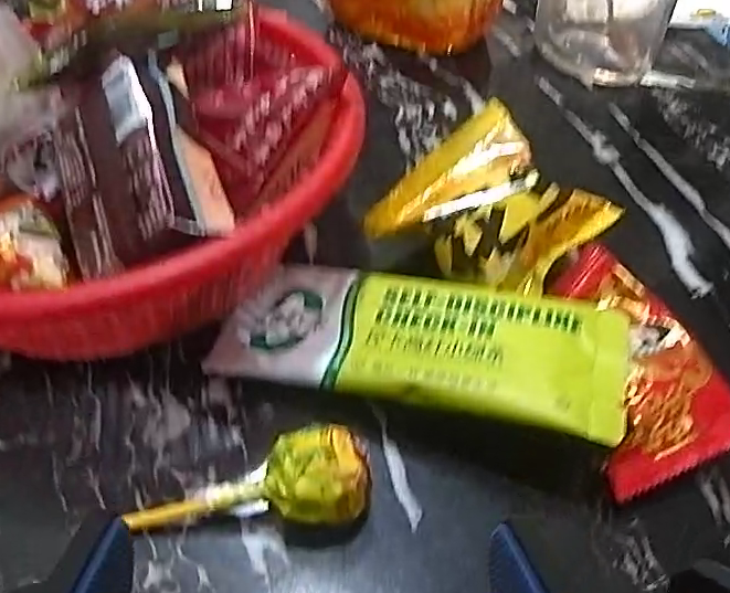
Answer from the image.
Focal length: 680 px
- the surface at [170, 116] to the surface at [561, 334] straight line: 13.3 cm
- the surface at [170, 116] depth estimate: 19.4 cm
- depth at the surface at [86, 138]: 19.7 cm
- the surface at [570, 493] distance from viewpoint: 18.9 cm
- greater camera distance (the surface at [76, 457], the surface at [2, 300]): the surface at [76, 457]
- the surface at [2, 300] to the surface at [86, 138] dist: 7.3 cm
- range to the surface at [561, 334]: 19.5 cm
